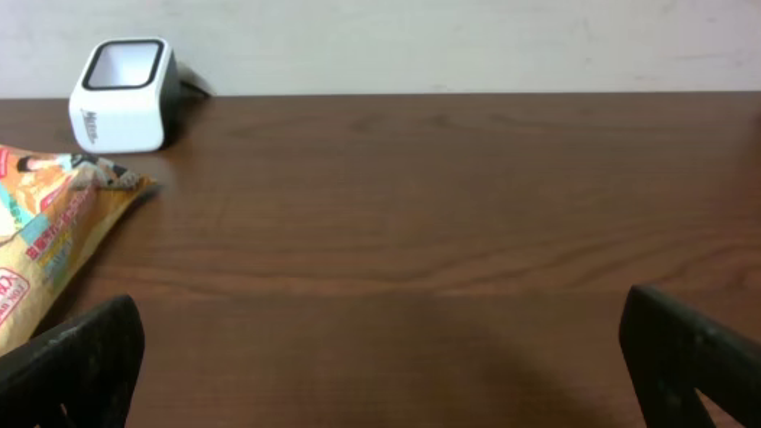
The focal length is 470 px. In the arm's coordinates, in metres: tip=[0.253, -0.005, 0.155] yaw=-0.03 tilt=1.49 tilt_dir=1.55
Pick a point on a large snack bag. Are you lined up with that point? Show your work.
Large snack bag: pixel (54, 197)
Spot straight below the gripper: below the picture
Offset right in the picture ≈ -0.226 m
Offset up in the picture ≈ 0.204 m
Picture right, in the arm's axes = (cos(yaw), sin(yaw)) = (cos(-0.03), sin(-0.03)) = (1.000, -0.030)
Picture up, in the arm's axes = (-sin(yaw), cos(yaw)) = (0.030, 1.000)
Move = offset right × picture right + offset up × picture up = -0.226 × (1.000, -0.030) + 0.204 × (0.030, 1.000) = (-0.220, 0.211) m
New position = tip + move = (0.253, -0.005) + (-0.220, 0.211) = (0.033, 0.206) m
Distance to move = √((-0.220)² + 0.211²) = 0.305 m
Lined up (within 0.02 m)? 0.305 ≥ 0.02, so no
